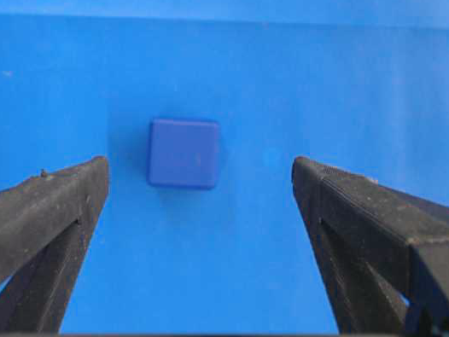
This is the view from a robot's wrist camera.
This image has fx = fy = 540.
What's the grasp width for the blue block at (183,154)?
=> Around 4.0 cm
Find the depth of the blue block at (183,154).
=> Around 31.0 cm
